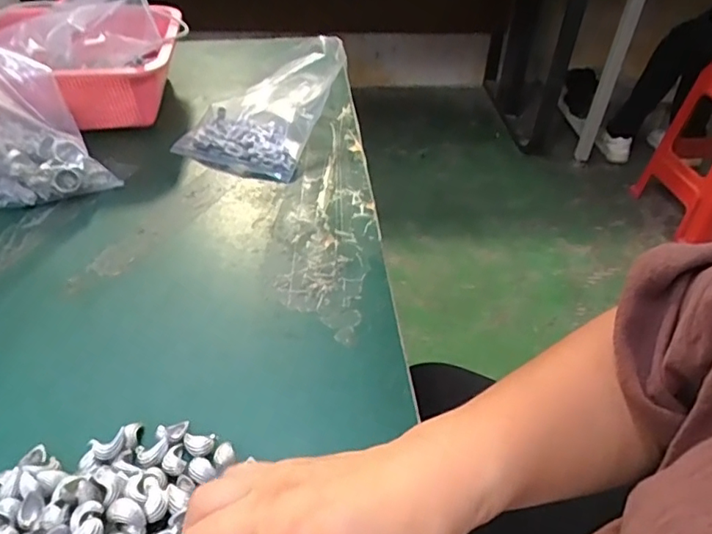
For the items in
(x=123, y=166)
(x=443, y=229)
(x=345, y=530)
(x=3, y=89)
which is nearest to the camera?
(x=345, y=530)

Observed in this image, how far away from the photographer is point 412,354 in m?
1.325

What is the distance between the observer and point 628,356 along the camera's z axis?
287mm

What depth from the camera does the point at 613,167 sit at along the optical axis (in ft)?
6.710

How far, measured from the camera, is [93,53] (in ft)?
2.009

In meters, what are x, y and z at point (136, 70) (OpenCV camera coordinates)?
(-0.217, -0.194, 0.537)

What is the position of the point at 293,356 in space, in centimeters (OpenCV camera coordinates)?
(-4.4, 6.3, 38.3)

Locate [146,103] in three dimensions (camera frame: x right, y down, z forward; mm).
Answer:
(-227, -178, 590)

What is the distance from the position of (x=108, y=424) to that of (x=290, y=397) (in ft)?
0.380

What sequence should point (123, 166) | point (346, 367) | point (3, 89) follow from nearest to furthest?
point (346, 367), point (3, 89), point (123, 166)

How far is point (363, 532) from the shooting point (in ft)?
0.677

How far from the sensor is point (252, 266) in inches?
17.72

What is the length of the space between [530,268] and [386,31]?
3.474 feet

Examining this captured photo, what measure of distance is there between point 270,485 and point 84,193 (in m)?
0.399

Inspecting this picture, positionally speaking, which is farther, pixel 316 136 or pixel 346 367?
pixel 316 136

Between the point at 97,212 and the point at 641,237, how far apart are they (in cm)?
169.3

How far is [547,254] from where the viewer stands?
1626 mm

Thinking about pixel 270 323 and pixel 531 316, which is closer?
pixel 270 323

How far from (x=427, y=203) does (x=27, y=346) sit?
145.7 centimetres

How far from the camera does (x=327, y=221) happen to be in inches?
19.34

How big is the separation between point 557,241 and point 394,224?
20.06 inches

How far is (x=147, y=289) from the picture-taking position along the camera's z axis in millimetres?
425

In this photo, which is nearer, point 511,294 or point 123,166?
point 123,166
